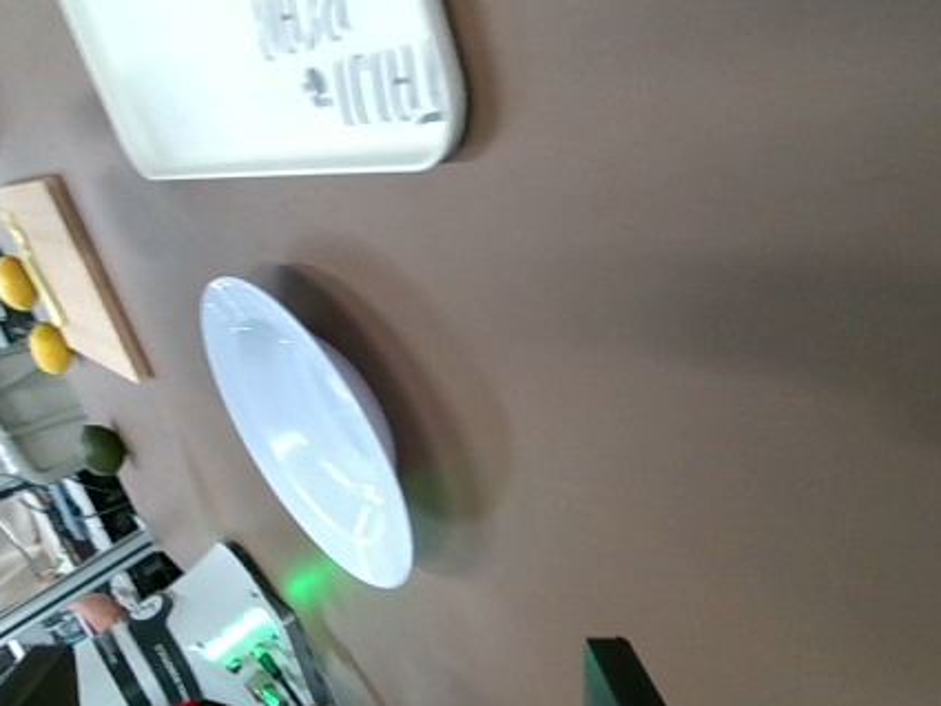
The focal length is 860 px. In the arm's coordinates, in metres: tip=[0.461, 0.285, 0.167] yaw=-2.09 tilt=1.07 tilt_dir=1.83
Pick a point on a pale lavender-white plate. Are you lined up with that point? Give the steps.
Pale lavender-white plate: at (308, 437)
Going straight down, the gripper lands at: (820, 291)
Error right in the image ≈ -0.267 m
Error up in the image ≈ -0.309 m
Image right, in the arm's axes = (cos(yaw), sin(yaw)) = (cos(-2.09), sin(-2.09)) = (-0.496, -0.868)
Image up, in the arm's axes = (-sin(yaw), cos(yaw)) = (0.868, -0.496)
Move = error right * image right + error up * image up = -0.267 * (-0.496, -0.868) + (-0.309) * (0.868, -0.496) = (-0.136, 0.385) m
Goal = tip + move = (0.461, 0.285) + (-0.136, 0.385) = (0.325, 0.670) m
Distance to move = sqrt((-0.136)^2 + 0.385^2) = 0.408 m
Lined up (within 0.02 m)? 0.408 >= 0.02, so no
